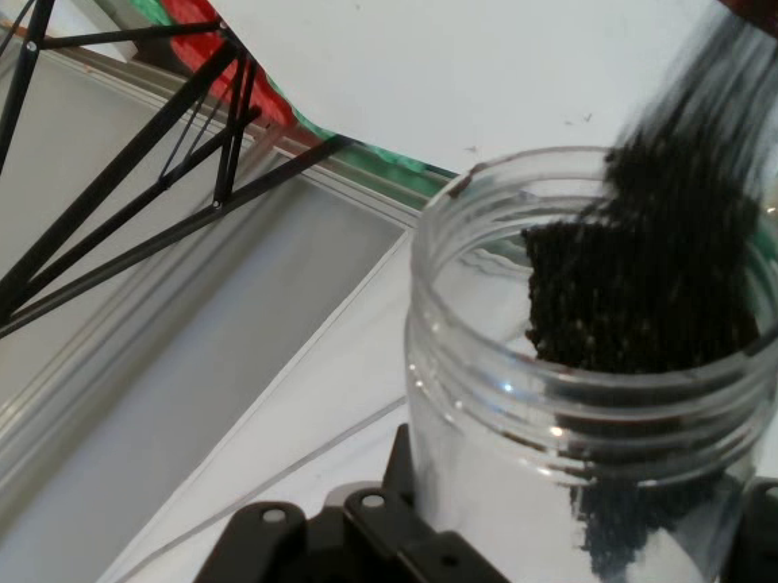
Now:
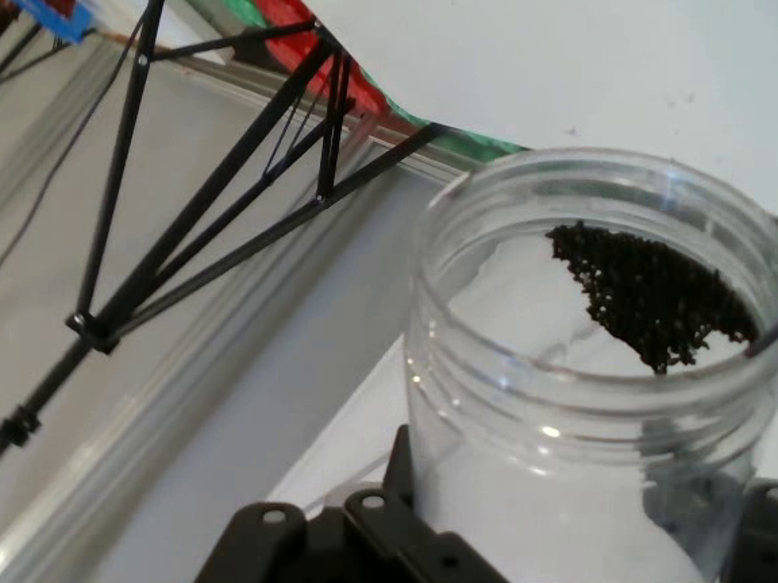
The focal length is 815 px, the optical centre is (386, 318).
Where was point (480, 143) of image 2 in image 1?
[385, 161]
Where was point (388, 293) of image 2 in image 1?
[286, 306]
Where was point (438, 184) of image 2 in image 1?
[342, 198]
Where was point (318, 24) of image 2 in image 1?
[223, 26]
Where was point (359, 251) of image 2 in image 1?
[259, 262]
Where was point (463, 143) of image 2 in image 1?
[370, 160]
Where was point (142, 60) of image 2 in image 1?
[31, 46]
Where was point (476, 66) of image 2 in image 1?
[380, 77]
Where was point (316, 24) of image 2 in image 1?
[221, 26]
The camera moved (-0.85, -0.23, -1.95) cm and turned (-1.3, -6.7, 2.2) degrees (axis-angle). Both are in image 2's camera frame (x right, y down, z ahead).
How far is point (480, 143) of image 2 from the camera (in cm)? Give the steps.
Same point in image 1: (385, 161)
Lens distortion: small
With the camera's turn undone = (385, 161) rotated by (1.3, 6.7, -2.2) degrees = (474, 139)
Parallax in x = 474 − 480 = -6 px, too small to triangulate
Depth by eye ≈ 94.7 cm
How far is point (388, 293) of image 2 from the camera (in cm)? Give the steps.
Same point in image 1: (286, 306)
Lens distortion: small
With the camera's turn undone = (286, 306) rotated by (1.3, 6.7, -2.2) degrees = (381, 290)
Parallax in x = 381 − 388 = -7 px, too small to triangulate
Depth by eye ≈ 102.3 cm
